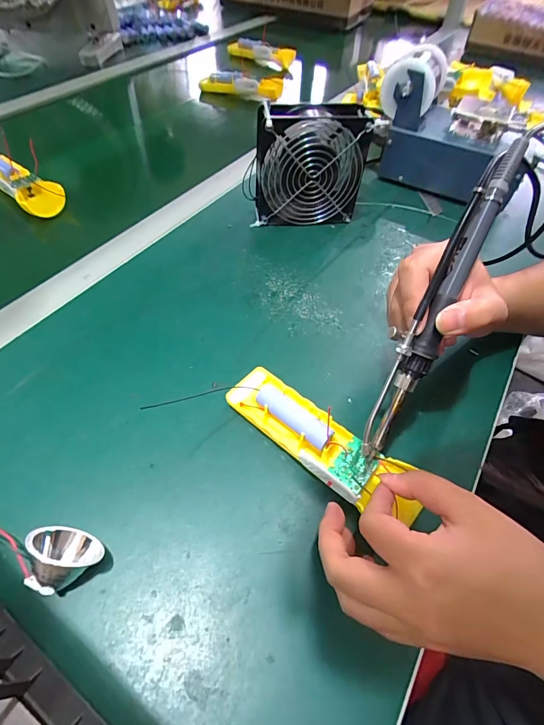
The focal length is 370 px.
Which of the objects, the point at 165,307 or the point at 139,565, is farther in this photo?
the point at 165,307

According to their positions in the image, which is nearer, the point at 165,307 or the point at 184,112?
the point at 165,307

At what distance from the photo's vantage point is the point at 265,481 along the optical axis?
0.28 metres

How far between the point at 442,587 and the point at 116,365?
11.28 inches

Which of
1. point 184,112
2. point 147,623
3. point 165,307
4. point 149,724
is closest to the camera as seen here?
point 149,724

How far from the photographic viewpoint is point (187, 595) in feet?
0.77

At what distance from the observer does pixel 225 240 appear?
440 millimetres

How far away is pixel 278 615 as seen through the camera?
0.757 ft

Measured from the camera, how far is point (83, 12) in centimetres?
74.3

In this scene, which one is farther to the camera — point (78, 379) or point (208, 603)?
point (78, 379)

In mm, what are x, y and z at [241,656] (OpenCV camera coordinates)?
(-18, 173, 218)

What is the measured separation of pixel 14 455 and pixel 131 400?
0.09m

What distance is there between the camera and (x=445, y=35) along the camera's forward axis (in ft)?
2.91

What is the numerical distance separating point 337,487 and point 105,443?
0.595ft

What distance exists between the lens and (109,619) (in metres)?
0.22

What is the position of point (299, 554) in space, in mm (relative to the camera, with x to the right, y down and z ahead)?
(19, 130, 251)

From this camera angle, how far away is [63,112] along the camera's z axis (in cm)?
82.7

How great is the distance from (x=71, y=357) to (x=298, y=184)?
0.30 m

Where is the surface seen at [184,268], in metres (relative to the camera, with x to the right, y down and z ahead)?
(-0.095, -0.103, 0.404)

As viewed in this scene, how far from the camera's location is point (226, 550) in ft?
0.82

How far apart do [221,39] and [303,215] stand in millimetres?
730

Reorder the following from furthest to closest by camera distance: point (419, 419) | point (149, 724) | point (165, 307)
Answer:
point (165, 307) > point (419, 419) > point (149, 724)

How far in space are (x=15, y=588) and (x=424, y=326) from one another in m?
0.30
